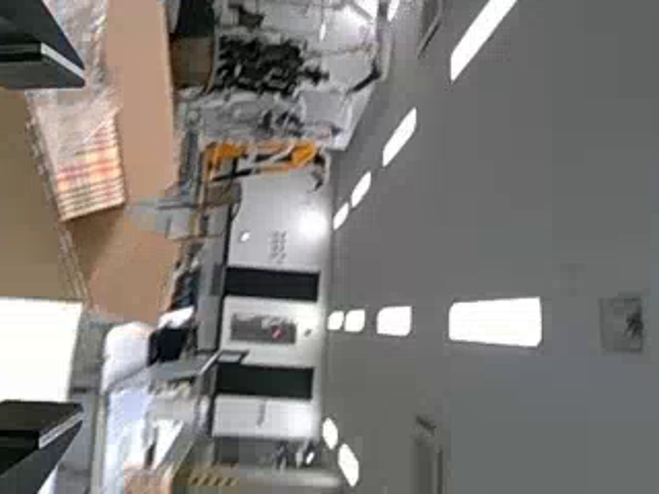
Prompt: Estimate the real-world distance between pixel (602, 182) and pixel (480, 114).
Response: approximately 65 in

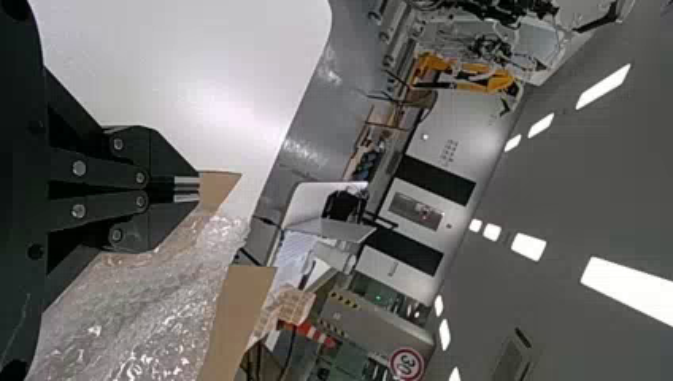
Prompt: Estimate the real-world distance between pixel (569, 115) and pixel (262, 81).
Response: approximately 242 in

